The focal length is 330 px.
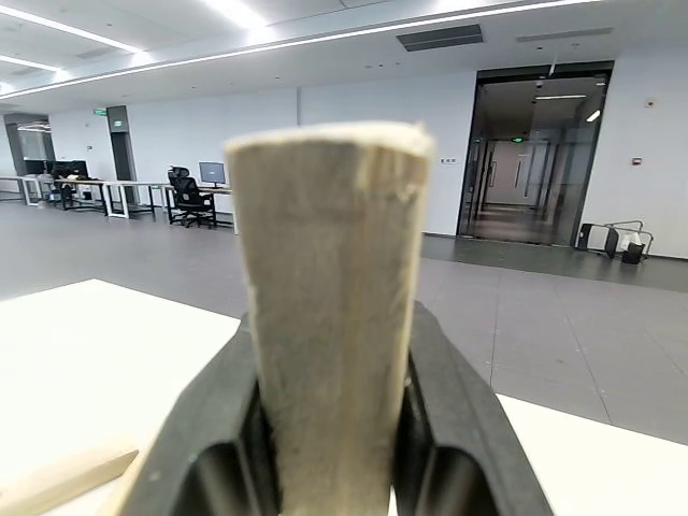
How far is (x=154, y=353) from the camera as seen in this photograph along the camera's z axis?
19.13 inches

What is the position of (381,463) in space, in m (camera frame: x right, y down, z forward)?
(0.008, 0.037, 0.064)

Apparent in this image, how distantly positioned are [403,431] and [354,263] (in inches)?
1.34

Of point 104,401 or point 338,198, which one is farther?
point 104,401

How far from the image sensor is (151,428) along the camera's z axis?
34.0 cm

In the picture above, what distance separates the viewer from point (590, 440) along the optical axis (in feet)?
1.14

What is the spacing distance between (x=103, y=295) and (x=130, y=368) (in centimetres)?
36.3

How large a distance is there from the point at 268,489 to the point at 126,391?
0.43 m

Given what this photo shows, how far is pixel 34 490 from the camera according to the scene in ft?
0.85

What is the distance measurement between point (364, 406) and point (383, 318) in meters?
0.02

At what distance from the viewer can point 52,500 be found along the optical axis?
25.6 centimetres

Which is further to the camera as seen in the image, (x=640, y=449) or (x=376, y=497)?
(x=640, y=449)

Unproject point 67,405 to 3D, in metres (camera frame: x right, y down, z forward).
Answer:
(-0.312, 0.147, 0.368)

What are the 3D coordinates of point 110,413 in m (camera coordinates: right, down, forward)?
(-0.257, 0.151, 0.360)

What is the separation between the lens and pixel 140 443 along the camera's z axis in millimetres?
319

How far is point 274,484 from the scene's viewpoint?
6.6 cm

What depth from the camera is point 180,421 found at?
55mm

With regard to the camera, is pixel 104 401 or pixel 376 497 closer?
pixel 376 497

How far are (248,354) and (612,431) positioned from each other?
1.509ft

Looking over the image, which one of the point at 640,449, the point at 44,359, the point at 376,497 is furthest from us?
the point at 44,359

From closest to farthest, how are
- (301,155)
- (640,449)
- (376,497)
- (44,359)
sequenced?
(301,155) → (376,497) → (640,449) → (44,359)

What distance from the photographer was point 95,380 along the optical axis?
0.42 meters
